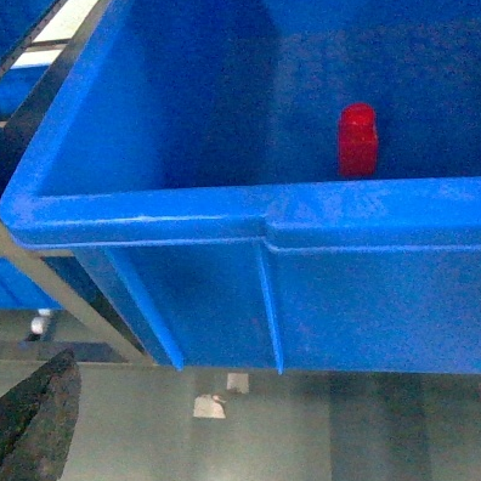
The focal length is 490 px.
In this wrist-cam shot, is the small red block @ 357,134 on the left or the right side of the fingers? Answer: To grasp the small red block @ 357,134, the jaws have to slide right.
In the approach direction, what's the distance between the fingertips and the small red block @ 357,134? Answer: Depth-wise, along the approach, the small red block @ 357,134 lies in front of the fingers by 302 mm.
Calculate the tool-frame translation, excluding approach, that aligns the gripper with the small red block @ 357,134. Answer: To line the gripper up with the small red block @ 357,134 in its own frame, it should move 79 mm right and 36 mm down.
